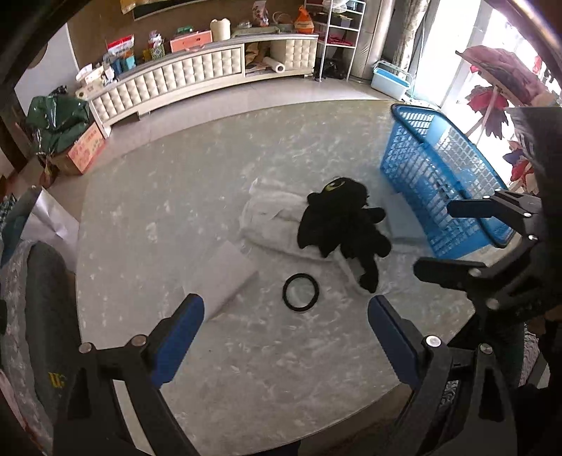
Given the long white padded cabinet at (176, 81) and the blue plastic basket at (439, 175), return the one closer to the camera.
the blue plastic basket
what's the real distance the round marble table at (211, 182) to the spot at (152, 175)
0.130 meters
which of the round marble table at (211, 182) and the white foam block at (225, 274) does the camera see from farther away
the round marble table
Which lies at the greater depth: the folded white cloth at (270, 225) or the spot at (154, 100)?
the spot at (154, 100)
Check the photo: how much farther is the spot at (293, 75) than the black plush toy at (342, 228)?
1.151 meters
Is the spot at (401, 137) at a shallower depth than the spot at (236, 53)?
yes
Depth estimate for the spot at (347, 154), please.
0.379 meters
